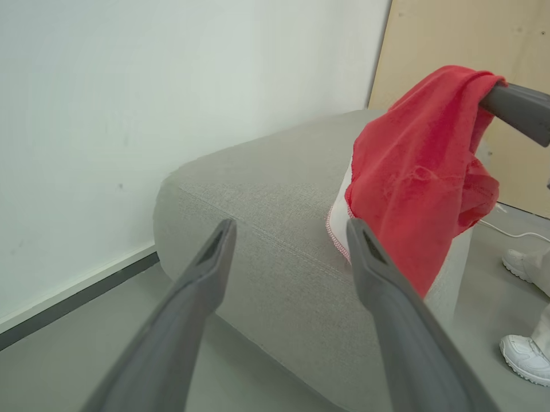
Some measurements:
In this picture, how far from the camera is point (148,346) (cm)?
The camera is 6.2 cm from point (148,346).
In this picture, how far from the camera is point (19,159) (cm)?
The camera is 46.7 cm from point (19,159).
In this picture, how far from the camera is point (150,352) (cm)?
The camera is 6.1 cm from point (150,352).
In this picture, how far from the camera is point (81,34) (cm)?
The camera is 47.3 cm from point (81,34).
In this picture, how far from the camera is point (548,283) (cm)?
The camera is 65.9 cm from point (548,283).
In this picture, how far from the camera is point (49,44) (cm)?
The camera is 44.5 cm from point (49,44).
